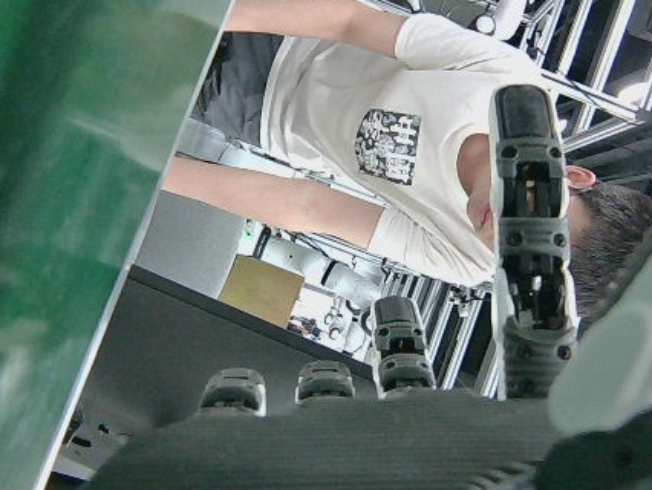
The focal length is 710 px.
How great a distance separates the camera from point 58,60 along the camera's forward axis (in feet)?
0.350

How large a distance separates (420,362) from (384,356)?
0.043ft

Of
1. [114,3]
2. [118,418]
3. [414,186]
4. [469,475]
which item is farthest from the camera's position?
[414,186]

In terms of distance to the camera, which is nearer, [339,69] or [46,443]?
[46,443]

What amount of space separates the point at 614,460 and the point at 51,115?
3.66 inches

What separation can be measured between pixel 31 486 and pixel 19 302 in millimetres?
80

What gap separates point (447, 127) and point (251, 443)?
3.630 ft

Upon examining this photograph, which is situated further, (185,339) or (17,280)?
(185,339)

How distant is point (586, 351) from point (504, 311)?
10.6 centimetres

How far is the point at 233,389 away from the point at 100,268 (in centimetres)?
5.0

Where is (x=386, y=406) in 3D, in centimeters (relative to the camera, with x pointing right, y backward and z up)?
(0.9, -10.0, -2.3)

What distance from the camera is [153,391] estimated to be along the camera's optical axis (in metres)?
0.545

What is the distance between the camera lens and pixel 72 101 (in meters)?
0.118

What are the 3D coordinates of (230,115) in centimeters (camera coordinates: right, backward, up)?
(-19.0, -141.3, 25.8)

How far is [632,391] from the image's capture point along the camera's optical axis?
0.242 feet

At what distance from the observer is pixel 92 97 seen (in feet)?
0.409

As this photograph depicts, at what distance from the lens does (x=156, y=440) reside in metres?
0.089

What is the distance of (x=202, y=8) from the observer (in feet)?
0.554

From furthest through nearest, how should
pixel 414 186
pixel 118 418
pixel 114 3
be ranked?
pixel 414 186
pixel 118 418
pixel 114 3

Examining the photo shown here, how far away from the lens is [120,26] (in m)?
0.124

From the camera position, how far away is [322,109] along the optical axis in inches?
51.32

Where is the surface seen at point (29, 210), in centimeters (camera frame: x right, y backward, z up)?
(-4.9, -11.9, 0.6)

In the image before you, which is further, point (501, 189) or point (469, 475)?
point (501, 189)
